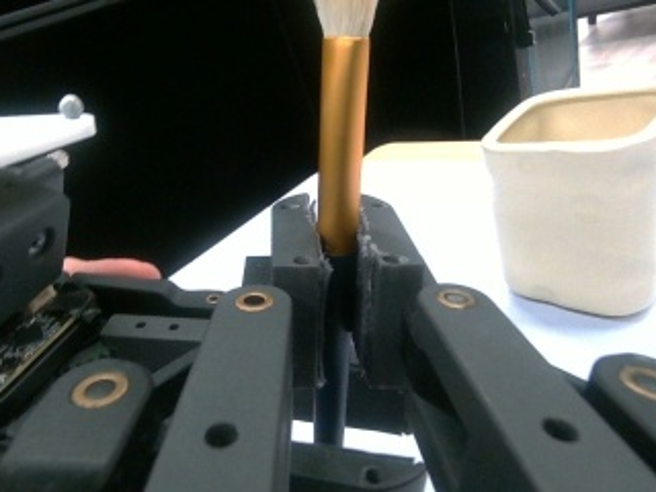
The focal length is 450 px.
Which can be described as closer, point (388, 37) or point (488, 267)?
point (488, 267)

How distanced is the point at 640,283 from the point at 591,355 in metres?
0.04

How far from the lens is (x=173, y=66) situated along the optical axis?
1040mm

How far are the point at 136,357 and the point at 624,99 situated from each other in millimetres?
281

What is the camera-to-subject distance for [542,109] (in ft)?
0.93

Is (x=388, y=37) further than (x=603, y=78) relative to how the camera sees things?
No

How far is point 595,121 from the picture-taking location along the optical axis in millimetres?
273

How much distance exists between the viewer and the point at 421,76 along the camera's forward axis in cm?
131.2

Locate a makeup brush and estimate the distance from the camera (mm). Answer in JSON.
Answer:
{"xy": [341, 132], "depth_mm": 94}

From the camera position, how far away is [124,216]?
3.388 feet

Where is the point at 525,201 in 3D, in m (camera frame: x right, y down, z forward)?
(0.105, -0.024, 0.246)

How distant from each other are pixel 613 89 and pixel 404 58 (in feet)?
3.64

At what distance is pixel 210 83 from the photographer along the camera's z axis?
110.2cm

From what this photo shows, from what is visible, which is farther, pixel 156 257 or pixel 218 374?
pixel 156 257

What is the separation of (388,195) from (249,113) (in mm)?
810

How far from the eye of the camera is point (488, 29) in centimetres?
132.3

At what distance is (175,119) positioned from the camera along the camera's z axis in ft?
3.50

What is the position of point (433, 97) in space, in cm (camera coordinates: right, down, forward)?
(31.1, -44.3, 134.9)
